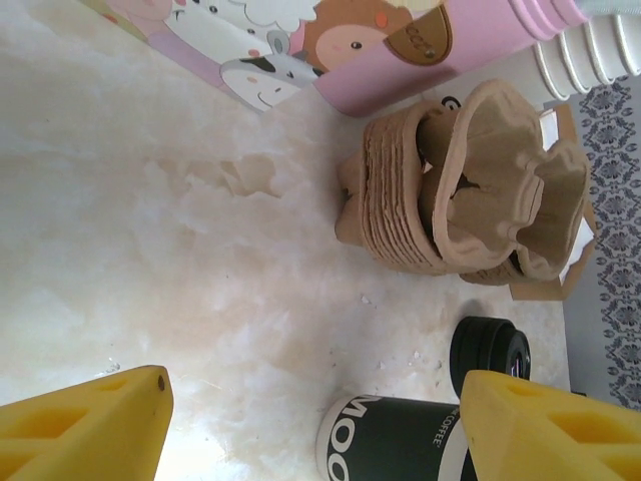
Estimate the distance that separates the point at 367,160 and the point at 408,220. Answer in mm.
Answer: 49mm.
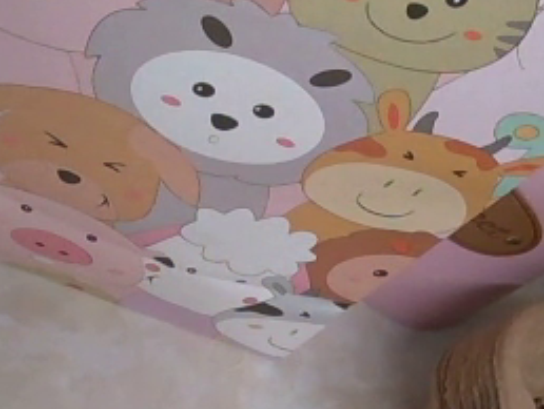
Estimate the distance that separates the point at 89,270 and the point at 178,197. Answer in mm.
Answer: 68mm.
